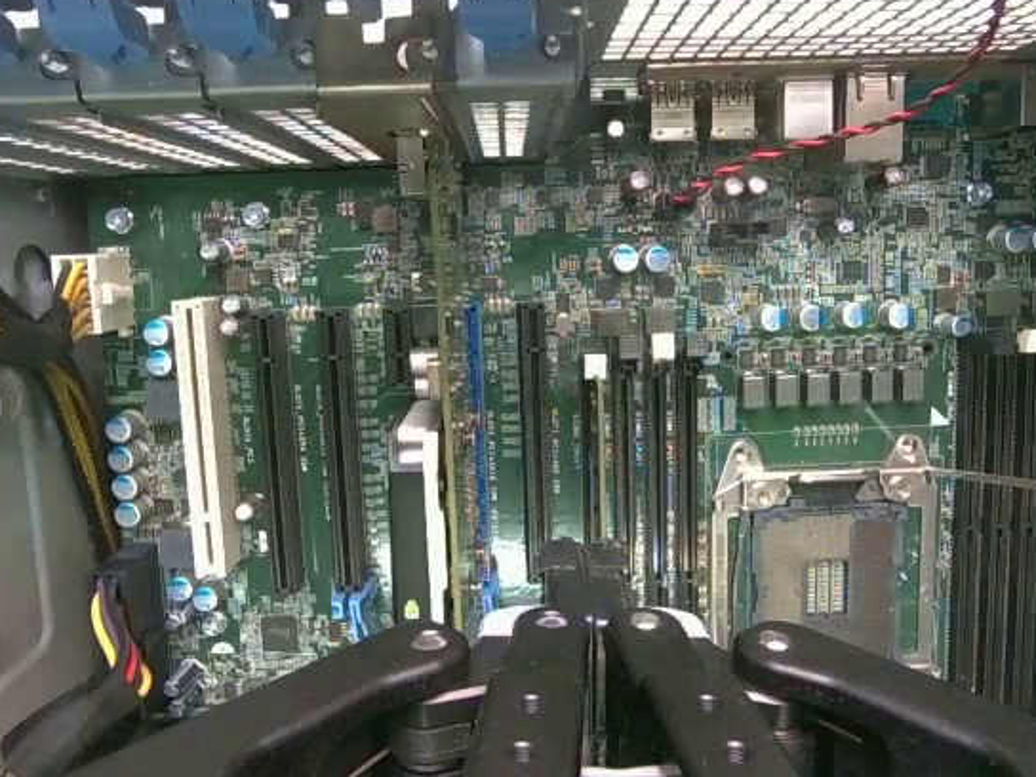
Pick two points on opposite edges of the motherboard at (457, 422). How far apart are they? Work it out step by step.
Physical span ~ 27.2 cm
Edges: (113, 451), (960, 380)
Span in the image = sqrt((960 - 113)**2 + (451 - 380)**2) = 850 px
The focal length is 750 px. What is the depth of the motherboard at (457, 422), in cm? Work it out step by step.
Distance = focal length * physical span / span in the image = 750 * 27.2 / 850 = 24.0 cm
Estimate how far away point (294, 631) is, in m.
0.245
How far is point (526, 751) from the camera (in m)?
0.074
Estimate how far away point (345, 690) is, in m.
0.088
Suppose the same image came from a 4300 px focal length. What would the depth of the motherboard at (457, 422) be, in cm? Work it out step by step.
Distance = focal length * physical span / span in the image = 4300 * 27.2 / 850 = 137.6 cm
